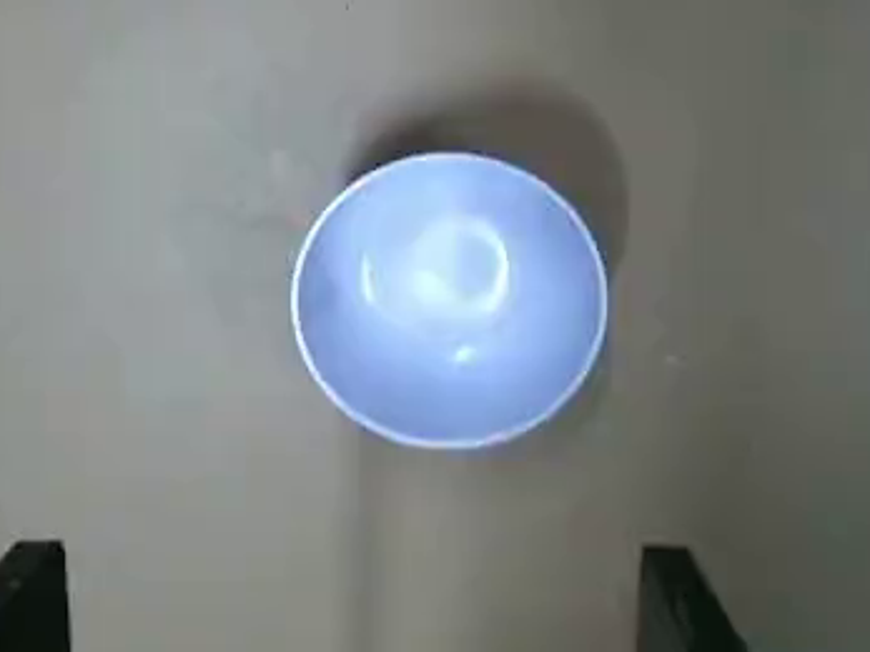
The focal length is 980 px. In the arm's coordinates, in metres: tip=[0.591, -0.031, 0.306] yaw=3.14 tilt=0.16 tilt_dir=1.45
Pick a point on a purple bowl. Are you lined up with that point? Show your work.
Purple bowl: pixel (452, 299)
Spot straight below the gripper: (414, 174)
Error right in the image ≈ 0.017 m
Error up in the image ≈ -0.064 m
Image right, in the arm's axes = (cos(yaw), sin(yaw)) = (cos(3.14), sin(3.14)) = (-1.000, 0.002)
Image up, in the arm's axes = (-sin(yaw), cos(yaw)) = (-0.002, -1.000)
Move = error right · image right + error up · image up = 0.017 · (-1.000, 0.002) + (-0.064) · (-0.002, -1.000) = (-0.017, 0.064) m
Goal = tip + move = (0.591, -0.031) + (-0.017, 0.064) = (0.574, 0.033) m
Distance to move = √((-0.017)² + 0.064²) = 0.066 m
Lined up (within 0.02 m)? 0.066 ≥ 0.02, so no
